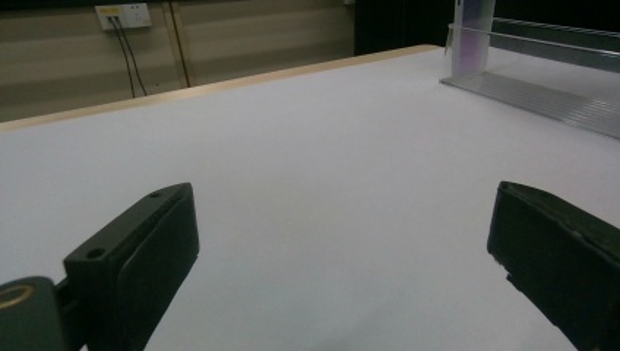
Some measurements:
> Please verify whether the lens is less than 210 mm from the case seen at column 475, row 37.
No
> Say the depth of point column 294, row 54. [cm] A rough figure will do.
The estimated depth of point column 294, row 54 from the camera is 173 cm.
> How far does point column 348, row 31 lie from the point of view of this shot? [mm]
The camera is separated from point column 348, row 31 by 1871 mm.
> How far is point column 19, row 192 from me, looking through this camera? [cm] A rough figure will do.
Point column 19, row 192 is at a depth of 24 cm.
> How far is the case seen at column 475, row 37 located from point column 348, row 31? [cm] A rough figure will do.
As the crow flies, the case seen at column 475, row 37 to point column 348, row 31 is 165 cm.
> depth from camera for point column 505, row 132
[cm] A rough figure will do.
Point column 505, row 132 sits 32 cm from the camera.
